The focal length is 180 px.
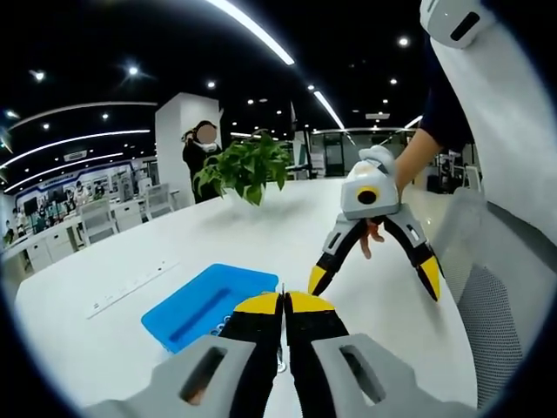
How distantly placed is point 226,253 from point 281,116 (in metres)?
5.308

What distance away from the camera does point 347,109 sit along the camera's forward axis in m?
4.808

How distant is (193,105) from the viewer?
2.816 m

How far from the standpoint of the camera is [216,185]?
0.688 m

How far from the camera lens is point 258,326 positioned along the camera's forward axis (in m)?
0.070

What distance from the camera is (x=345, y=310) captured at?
22.2 centimetres

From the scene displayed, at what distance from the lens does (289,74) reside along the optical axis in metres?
3.052

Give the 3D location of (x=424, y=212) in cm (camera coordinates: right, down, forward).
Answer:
(280.4, 4.9, 285.1)

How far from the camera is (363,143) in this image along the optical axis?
5075 mm

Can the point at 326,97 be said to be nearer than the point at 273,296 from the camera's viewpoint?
No

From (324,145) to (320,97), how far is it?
1727mm

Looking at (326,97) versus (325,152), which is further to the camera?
(325,152)

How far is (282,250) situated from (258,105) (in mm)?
4815

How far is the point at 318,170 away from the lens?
554.5 cm

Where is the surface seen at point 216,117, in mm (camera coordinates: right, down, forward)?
(-1412, -1951, 3396)

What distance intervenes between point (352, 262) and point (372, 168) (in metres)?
0.216

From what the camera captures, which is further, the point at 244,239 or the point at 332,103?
the point at 332,103
